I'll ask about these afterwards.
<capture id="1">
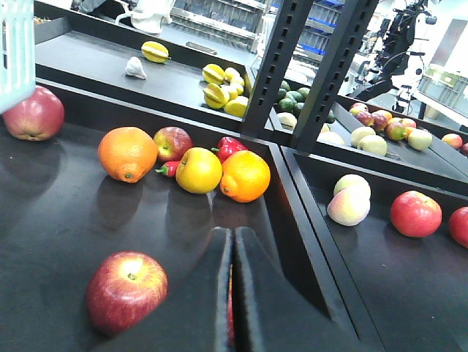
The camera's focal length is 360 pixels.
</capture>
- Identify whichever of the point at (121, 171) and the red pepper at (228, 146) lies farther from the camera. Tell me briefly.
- Probably the red pepper at (228, 146).
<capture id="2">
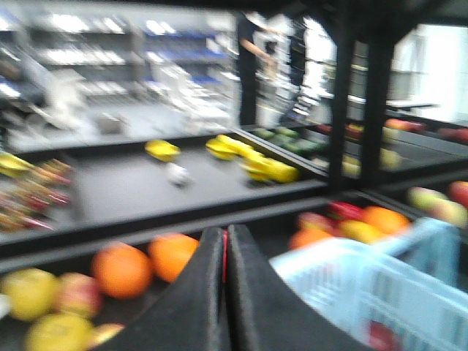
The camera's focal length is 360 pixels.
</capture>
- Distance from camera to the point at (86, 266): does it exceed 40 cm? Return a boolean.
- True
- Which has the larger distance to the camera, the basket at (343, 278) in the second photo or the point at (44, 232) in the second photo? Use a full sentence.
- The point at (44, 232) in the second photo lies farther out.
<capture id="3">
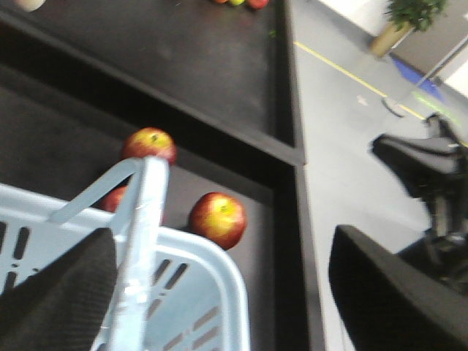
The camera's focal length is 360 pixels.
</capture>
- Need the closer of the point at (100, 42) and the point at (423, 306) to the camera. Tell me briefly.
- That would be the point at (423, 306).
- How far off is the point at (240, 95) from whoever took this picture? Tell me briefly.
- Estimated at 84.4 cm.
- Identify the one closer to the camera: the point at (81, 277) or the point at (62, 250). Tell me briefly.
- The point at (81, 277) is closest.
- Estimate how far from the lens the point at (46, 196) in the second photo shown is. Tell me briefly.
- That's 107.0 cm.
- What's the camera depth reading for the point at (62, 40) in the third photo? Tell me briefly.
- It's about 54.9 cm away.
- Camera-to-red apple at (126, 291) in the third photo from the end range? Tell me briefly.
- That's 33.9 cm.
